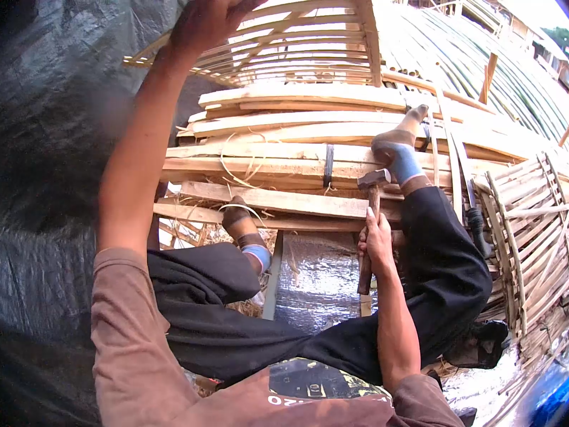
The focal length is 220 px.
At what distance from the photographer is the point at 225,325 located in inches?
12.46

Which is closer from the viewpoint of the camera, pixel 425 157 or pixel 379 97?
pixel 425 157

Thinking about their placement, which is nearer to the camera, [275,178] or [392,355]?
[392,355]

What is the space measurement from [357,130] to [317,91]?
0.205 metres

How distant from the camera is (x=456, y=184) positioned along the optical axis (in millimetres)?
465

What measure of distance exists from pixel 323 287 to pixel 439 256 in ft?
1.118

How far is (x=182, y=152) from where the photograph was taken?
2.313ft

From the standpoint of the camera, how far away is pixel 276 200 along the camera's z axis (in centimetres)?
60.7

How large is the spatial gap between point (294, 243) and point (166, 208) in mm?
446

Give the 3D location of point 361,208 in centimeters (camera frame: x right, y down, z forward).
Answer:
(20.4, -1.3, 55.5)

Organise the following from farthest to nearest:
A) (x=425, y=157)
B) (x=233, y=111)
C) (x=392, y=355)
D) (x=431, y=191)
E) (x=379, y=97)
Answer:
1. (x=233, y=111)
2. (x=379, y=97)
3. (x=425, y=157)
4. (x=431, y=191)
5. (x=392, y=355)

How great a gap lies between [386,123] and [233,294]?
0.624m

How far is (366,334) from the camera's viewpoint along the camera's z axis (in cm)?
42.9

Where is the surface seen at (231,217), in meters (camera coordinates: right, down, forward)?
(-0.150, 0.011, 0.603)

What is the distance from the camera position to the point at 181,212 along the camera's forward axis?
67.4 cm

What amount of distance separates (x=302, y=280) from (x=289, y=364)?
0.303 metres

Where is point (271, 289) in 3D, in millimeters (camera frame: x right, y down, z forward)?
(-41, 231, 635)

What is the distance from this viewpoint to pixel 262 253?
1.924ft

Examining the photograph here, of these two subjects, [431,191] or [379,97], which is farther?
[379,97]

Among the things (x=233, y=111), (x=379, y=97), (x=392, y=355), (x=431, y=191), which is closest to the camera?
(x=392, y=355)

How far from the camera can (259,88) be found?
0.690 metres

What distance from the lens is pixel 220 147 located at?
67.5 centimetres

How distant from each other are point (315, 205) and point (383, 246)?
0.778ft
